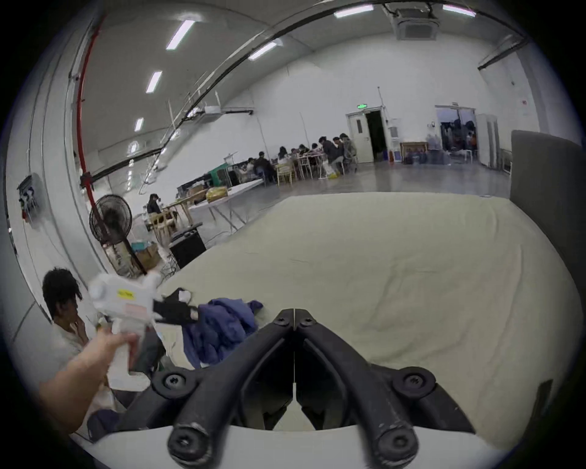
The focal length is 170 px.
Question: Say the depth of the point at x=283, y=129. Use m.
Answer: 7.10 m

Question: Camera-to-point at x=442, y=223 range in m?
Answer: 0.61 m

Question: Can you see whether the point at x=428, y=247 or the point at x=380, y=167 is farther from the camera?
Answer: The point at x=380, y=167

Question: Camera distance of the point at x=264, y=278 in m?
Answer: 0.63 m

Question: whats closer to the camera the point at x=330, y=164 or the point at x=327, y=199
Answer: The point at x=327, y=199

Question: What is the distance between the point at x=283, y=129 and the point at x=428, y=247, measured point to point in m?
Answer: 8.26 m

